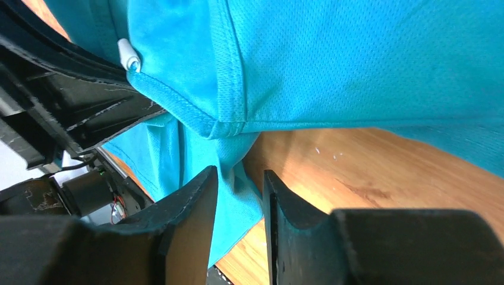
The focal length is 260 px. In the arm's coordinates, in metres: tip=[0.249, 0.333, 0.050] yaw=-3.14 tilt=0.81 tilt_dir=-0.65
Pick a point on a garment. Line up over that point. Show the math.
Garment: at (260, 65)
Where the gripper would land: (273, 151)
Gap right in the picture ≈ 0.018 m (as if seen from straight overhead; perspective puts the point's pixel left of the landing spot)
Gap up in the picture ≈ 0.062 m
Picture right, in the arm's axes = (cos(yaw), sin(yaw)) = (cos(-3.14), sin(-3.14)) = (-1.000, -0.002)
Picture up, in the arm's axes = (-sin(yaw), cos(yaw)) = (0.002, -1.000)
Move = gap right · picture right + gap up · picture up = 0.018 · (-1.000, -0.002) + 0.062 · (0.002, -1.000) = (-0.018, -0.062) m
Target = tip + move = (0.249, 0.333) + (-0.018, -0.062) = (0.231, 0.271) m
Length of the move = √((-0.018)² + (-0.062)²) = 0.065 m
Lined up to begin with (within 0.02 m)? 0.065 ≥ 0.02, so no
